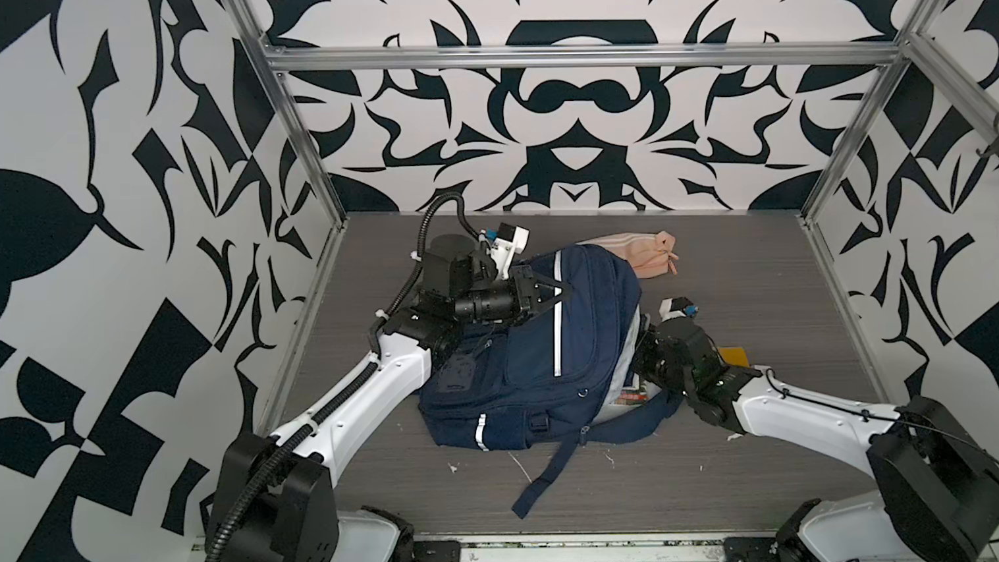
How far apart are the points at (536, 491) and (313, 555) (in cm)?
43.8
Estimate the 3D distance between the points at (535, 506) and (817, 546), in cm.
40.9
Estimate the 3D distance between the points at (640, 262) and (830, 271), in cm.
47.4
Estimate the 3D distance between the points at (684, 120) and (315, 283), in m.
0.933
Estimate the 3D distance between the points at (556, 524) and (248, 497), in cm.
52.9
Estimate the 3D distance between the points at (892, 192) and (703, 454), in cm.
65.6
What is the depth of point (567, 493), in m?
0.825
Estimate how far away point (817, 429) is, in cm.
53.2
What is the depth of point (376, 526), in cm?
60.7
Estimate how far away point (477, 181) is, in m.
1.220
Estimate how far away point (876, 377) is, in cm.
101.9
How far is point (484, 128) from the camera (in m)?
1.107
